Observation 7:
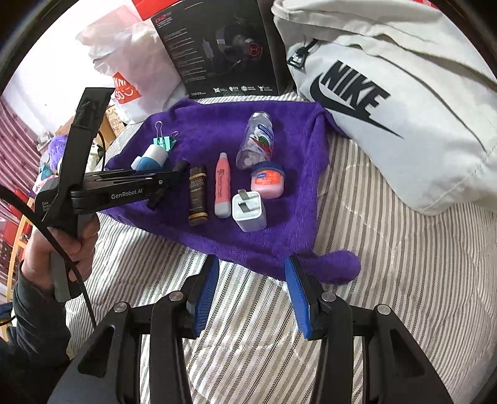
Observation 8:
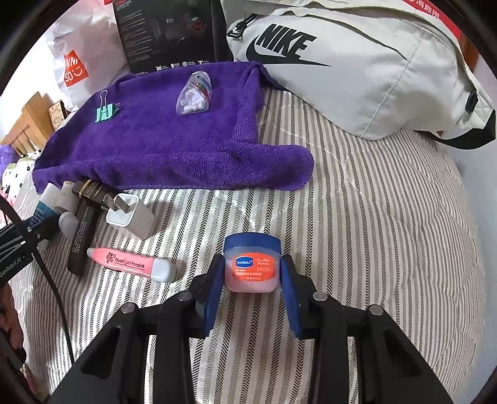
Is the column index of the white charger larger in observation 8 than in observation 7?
no
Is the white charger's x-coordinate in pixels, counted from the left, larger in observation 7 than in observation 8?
yes
